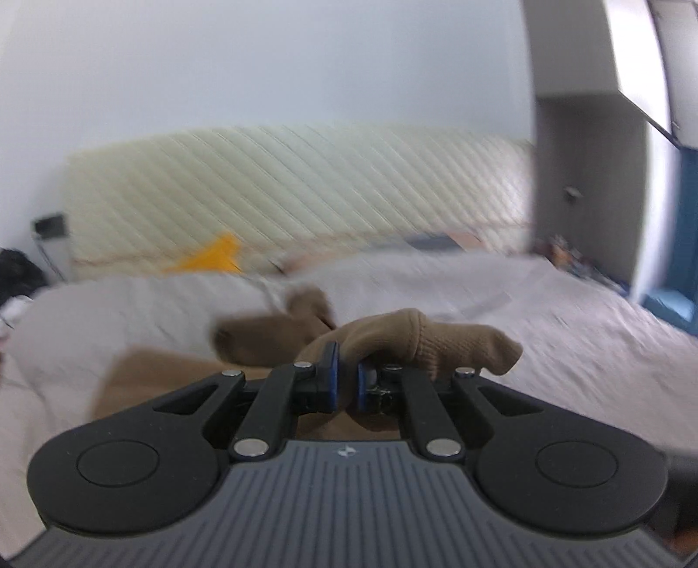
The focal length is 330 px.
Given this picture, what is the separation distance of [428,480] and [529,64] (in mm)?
1751

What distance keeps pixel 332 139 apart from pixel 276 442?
101.5cm

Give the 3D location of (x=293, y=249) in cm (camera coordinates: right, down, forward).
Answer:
(-18.2, -8.3, 100.5)

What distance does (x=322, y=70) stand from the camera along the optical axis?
97.4cm

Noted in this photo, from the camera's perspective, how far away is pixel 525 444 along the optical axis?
0.06 metres

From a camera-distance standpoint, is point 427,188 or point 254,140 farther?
point 427,188

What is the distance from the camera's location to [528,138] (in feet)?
4.14

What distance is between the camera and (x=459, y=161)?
1.10m

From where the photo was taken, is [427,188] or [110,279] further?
[427,188]

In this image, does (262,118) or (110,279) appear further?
(262,118)

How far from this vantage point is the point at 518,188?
1214 mm

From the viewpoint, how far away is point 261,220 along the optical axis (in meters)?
0.96

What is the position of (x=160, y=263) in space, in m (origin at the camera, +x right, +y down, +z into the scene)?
(-0.593, -0.038, 0.885)

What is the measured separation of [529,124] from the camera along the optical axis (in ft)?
4.12

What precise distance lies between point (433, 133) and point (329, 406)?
45.12 inches

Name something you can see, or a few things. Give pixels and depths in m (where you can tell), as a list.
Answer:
- brown garment [392,341]
- bed [567,323]: 0.710 m

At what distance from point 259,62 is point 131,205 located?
631 millimetres

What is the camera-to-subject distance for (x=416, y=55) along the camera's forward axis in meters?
1.04
